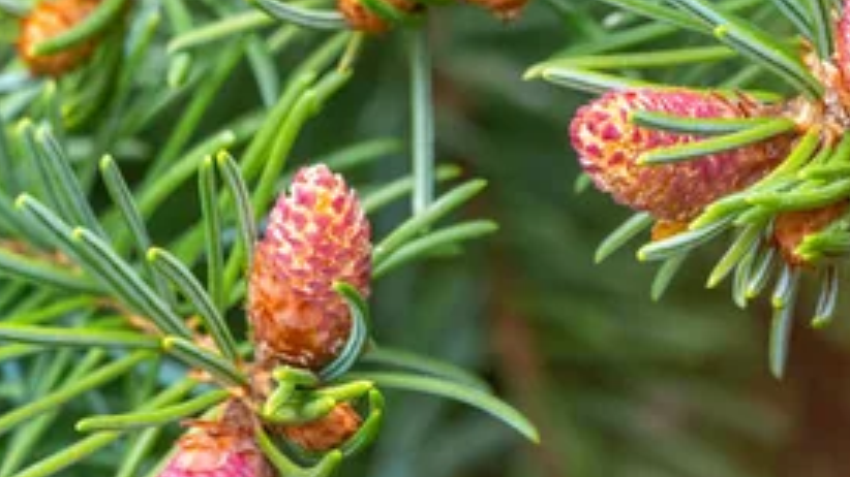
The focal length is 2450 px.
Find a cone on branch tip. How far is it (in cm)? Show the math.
Location: (668, 181)
Endpoints: (572, 144), (783, 156)
Size in the image = √((783 - 572)² + (156 - 144)²) = 211 px
Real size ≈ 1.9 cm
Depth = focal length × real size / size in the image = 2450 × 1.9 / 211 = 22.1 cm
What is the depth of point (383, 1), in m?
0.24
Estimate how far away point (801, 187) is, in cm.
21.6
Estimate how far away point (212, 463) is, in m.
0.23
